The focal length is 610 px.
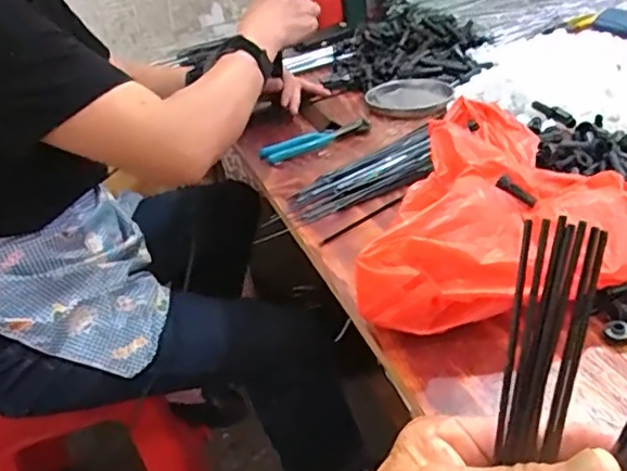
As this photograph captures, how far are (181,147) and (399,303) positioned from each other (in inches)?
12.96

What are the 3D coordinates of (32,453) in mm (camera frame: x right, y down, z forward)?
(-577, 446, 1241)

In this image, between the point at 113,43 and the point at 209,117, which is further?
the point at 113,43

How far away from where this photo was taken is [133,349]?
80.7 cm

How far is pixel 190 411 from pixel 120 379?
15.08 inches

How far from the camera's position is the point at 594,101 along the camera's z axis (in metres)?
0.761

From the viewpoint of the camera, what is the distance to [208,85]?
0.663 m

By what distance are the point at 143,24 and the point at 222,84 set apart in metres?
0.800

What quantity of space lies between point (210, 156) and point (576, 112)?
46.1 cm

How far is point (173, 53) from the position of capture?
4.481 ft

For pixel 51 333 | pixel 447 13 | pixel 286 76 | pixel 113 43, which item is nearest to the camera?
pixel 51 333

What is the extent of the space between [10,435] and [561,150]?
844 mm

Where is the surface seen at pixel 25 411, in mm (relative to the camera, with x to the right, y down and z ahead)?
(-391, 239, 821)

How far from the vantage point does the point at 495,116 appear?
62.1 centimetres

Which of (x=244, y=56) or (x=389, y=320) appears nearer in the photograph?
(x=389, y=320)

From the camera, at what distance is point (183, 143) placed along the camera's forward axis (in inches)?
25.94

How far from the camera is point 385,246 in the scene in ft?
1.531

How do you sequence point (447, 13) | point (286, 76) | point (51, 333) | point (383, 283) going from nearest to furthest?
point (383, 283) < point (51, 333) < point (286, 76) < point (447, 13)

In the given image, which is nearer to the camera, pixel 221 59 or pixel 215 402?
pixel 221 59

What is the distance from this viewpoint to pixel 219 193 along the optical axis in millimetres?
1125

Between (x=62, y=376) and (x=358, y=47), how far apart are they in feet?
2.508

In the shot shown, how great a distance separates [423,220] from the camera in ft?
1.600

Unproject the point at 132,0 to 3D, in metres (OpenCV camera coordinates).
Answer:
(-0.398, -0.518, 1.335)
